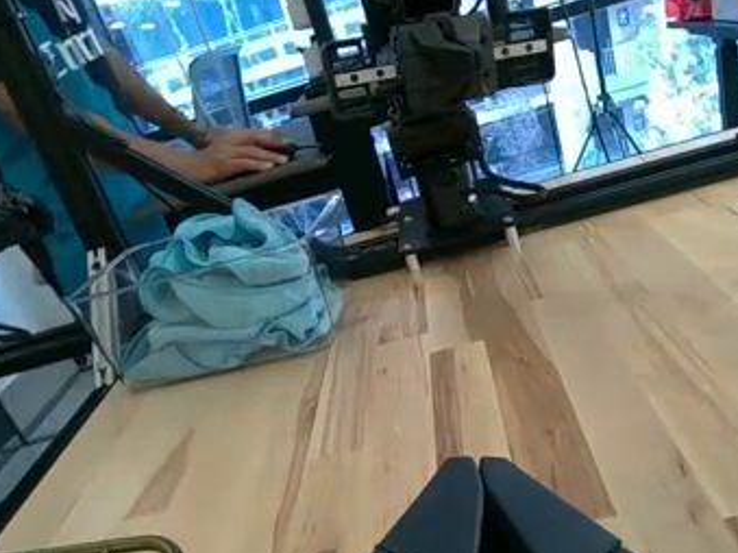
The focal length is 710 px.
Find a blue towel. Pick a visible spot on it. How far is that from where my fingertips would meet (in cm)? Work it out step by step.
Where the fingertips would meet: at (487, 486), depth: about 10.9 cm
Blue towel: at (238, 297), depth: about 59.9 cm
Forward = object depth - fingertip depth = 59.9 - 10.9 = 49.0 cm
Right of the fingertips: about -16.4 cm
Down from the fingertips: about -7.7 cm
Straight-line distance = sqrt(forward^2 + right^2 + down^2) = sqrt(49.0^2 + (-16.4)^2 + (-7.7)^2) = 52.2 cm
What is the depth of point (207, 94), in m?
2.975
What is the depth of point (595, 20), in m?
3.416
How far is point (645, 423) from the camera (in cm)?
40.5
